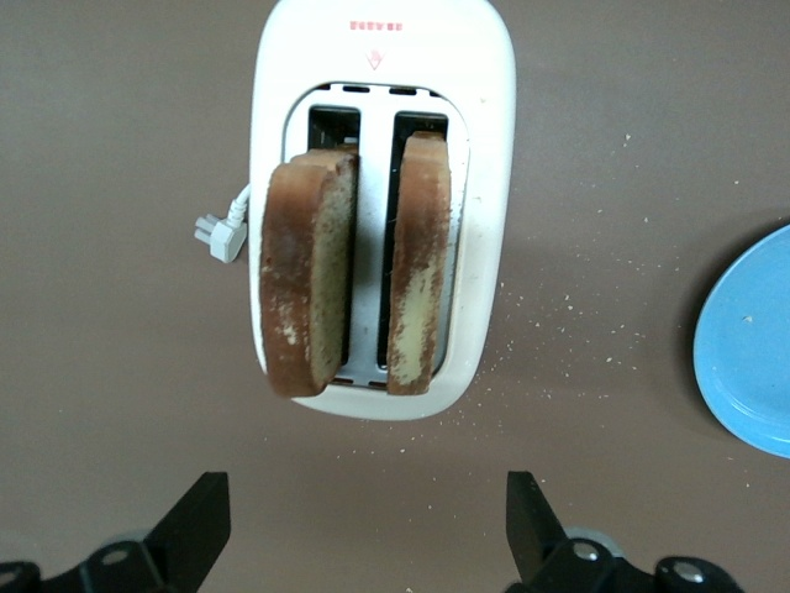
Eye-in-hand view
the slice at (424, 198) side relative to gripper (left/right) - Right.
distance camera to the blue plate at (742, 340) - 0.378 meters.
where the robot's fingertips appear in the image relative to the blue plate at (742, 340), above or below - Below.
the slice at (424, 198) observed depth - 0.164 meters.
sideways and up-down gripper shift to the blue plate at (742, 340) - Right by 0.284 meters, then up by 0.013 meters.
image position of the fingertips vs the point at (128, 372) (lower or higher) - Lower.
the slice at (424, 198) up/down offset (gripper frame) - Up by 0.097 meters.
